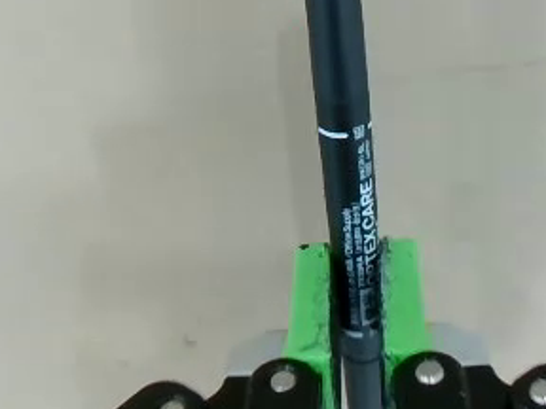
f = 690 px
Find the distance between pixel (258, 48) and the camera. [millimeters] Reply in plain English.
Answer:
Along the camera's viewing axis, pixel (258, 48) is 158 millimeters out.
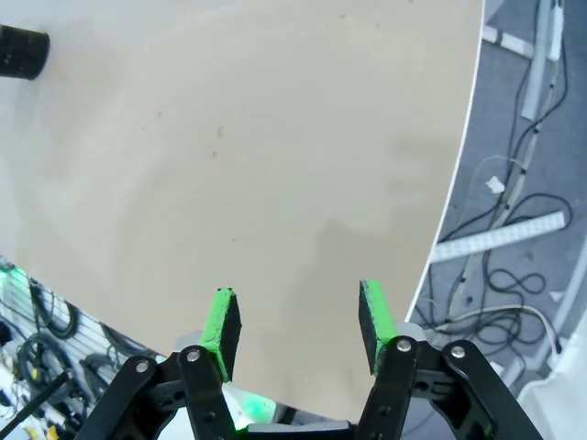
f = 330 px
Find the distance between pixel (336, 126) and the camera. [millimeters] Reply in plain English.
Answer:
Along the camera's viewing axis, pixel (336, 126) is 289 millimeters out.
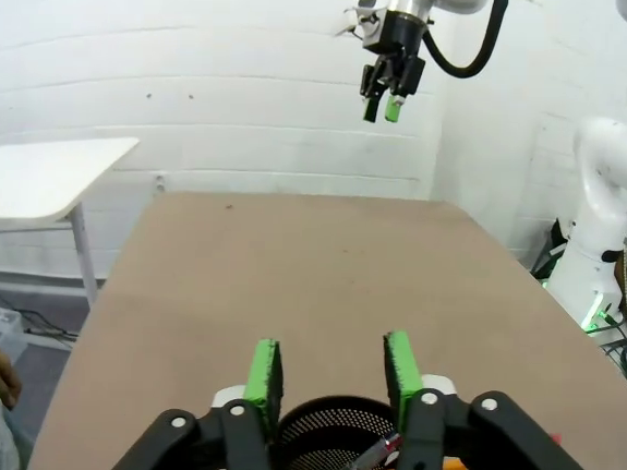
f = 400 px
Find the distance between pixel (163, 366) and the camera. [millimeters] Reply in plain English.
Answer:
Along the camera's viewing axis, pixel (163, 366) is 325 millimeters out.
